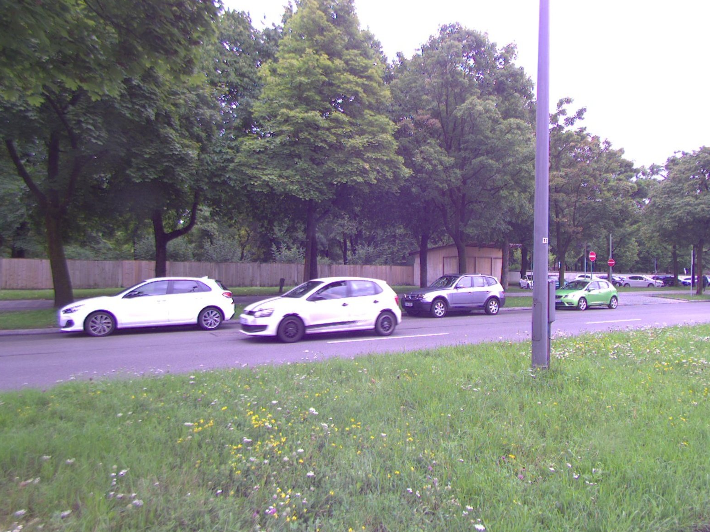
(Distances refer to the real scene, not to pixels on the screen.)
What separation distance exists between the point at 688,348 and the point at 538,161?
433cm

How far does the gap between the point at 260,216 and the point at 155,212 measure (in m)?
6.03

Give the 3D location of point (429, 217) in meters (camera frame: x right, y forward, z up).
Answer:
(4.55, 27.23, 2.83)

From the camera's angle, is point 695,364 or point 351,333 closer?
point 695,364

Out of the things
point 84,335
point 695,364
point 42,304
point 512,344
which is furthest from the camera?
point 42,304

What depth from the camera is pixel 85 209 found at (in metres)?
19.7

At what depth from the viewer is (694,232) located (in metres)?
32.7

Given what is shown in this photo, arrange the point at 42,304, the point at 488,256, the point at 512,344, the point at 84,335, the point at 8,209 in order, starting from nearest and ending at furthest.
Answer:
the point at 512,344, the point at 84,335, the point at 42,304, the point at 8,209, the point at 488,256

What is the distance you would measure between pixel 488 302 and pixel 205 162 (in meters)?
12.5

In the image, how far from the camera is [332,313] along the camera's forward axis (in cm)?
1068

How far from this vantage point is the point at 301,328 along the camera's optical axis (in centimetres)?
1022

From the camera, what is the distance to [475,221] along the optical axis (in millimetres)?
21119

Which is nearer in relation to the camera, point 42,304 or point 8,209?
point 42,304

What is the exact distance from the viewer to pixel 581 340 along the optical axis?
752 cm

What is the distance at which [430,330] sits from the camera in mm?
11304

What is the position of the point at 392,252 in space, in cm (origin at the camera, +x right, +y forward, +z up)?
(371, 4369, 126)

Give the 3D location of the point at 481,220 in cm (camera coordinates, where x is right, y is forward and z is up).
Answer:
(593, 2077, 205)

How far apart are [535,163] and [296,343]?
6.05 metres

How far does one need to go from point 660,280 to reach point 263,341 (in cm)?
4968

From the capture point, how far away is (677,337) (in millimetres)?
7903

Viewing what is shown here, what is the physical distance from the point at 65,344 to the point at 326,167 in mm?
9309

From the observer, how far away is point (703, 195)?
100 ft

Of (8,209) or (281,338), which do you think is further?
(8,209)
